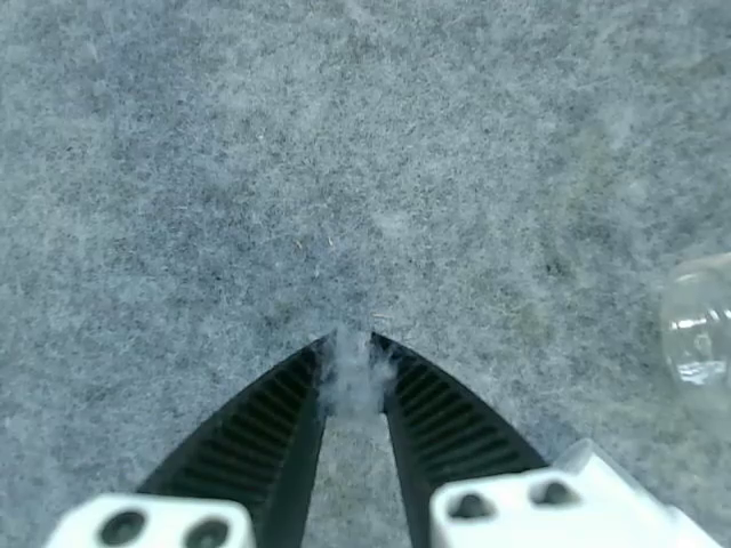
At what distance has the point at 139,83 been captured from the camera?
0.548ft

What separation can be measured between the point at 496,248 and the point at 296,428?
0.078 m

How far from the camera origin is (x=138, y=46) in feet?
0.553

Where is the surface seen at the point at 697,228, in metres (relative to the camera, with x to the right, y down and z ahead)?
(0.089, -0.012, 0.139)

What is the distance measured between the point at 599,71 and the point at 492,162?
1.54 inches

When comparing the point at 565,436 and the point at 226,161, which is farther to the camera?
the point at 226,161

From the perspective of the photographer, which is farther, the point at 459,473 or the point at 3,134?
the point at 3,134

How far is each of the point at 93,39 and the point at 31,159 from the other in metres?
0.045

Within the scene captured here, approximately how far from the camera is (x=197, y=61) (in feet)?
0.541

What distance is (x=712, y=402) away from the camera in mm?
134

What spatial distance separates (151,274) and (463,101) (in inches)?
4.23

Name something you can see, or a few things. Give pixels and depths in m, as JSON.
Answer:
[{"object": "table", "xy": [344, 137], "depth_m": 0.155}]

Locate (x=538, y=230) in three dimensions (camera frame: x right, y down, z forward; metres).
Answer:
(0.048, -0.012, 0.144)

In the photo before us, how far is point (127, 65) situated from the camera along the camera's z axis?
0.552 feet

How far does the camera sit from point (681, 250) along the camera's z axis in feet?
0.455

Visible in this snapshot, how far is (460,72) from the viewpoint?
0.152 m

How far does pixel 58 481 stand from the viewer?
0.512 feet

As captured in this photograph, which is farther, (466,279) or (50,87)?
(50,87)
